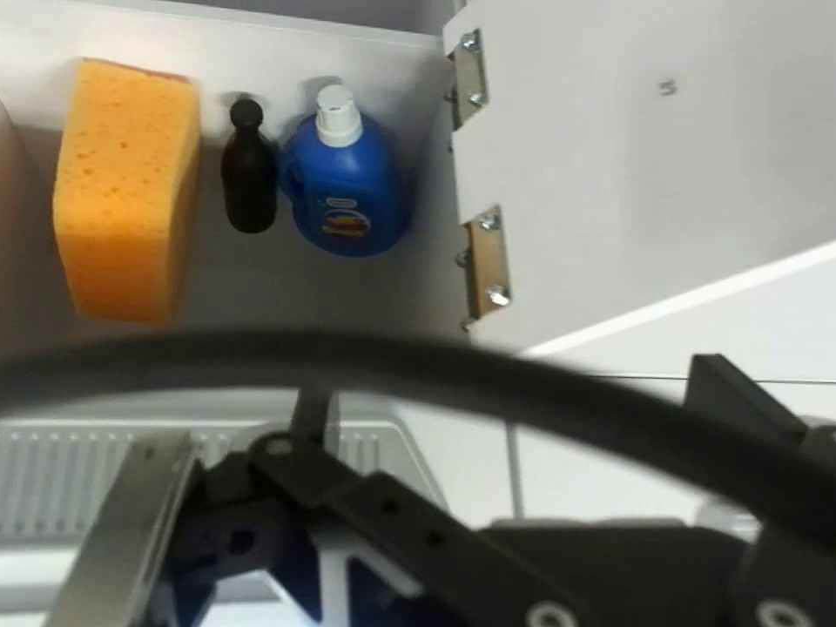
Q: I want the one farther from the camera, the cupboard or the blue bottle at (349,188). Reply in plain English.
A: the cupboard
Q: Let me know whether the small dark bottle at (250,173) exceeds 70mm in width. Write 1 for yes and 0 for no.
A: 0
